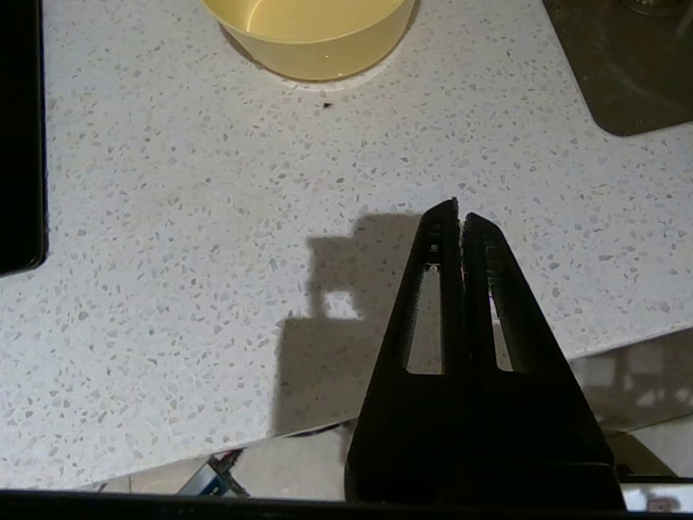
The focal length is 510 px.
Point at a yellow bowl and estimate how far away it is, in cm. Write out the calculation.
Location: (307, 9)
Endpoints: (216, 18), (411, 18)
Size in pixels = 411 - 216 = 195 px
Physical size: about 10.2 cm
Depth = focal length * physical size / size in pixels = 510 * 10.2 / 195 = 26.7 cm
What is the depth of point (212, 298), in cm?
24.6
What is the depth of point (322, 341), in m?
0.238
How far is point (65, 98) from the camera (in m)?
0.284
